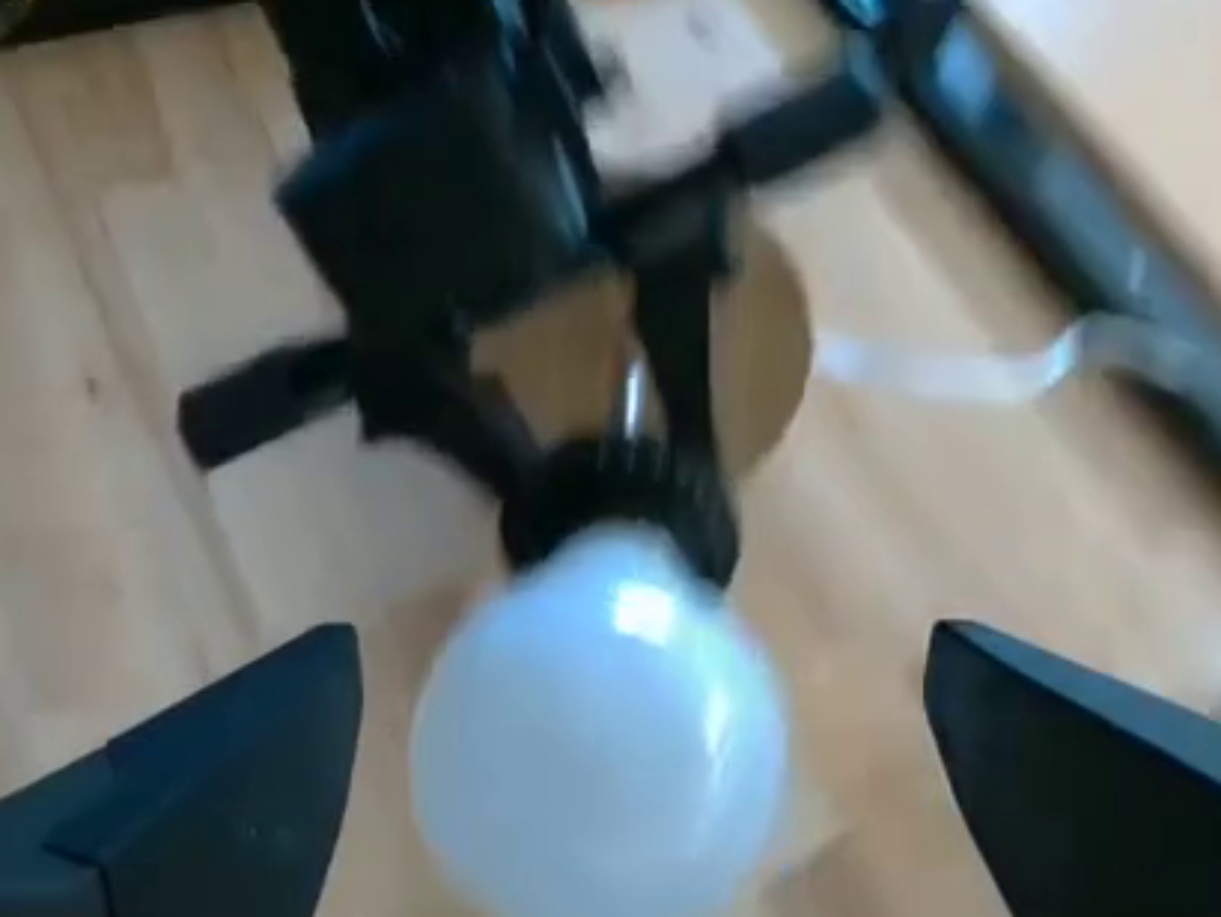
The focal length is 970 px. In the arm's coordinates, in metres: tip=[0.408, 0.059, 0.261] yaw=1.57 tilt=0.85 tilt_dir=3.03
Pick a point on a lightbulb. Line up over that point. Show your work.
Lightbulb: at (597, 742)
Going straight down, the gripper lands at: (606, 727)
Error right in the picture ≈ -0.001 m
Error up in the picture ≈ -0.002 m
Picture right, in the arm's axes = (cos(yaw), sin(yaw)) = (cos(1.57), sin(1.57)) = (0.001, 1.000)
Picture up, in the arm's axes = (-sin(yaw), cos(yaw)) = (-1.000, 0.001)
Move = error right × picture right + error up × picture up = -0.001 × (0.001, 1.000) + (-0.002) × (-1.000, 0.001) = (0.002, -0.001) m
New position = tip + move = (0.408, 0.059) + (0.002, -0.001) = (0.410, 0.058) m
Distance to move = √(0.002² + (-0.001)²) = 0.002 m
Lined up before the move (within 0.02 m)? 0.002 < 0.02, so yes
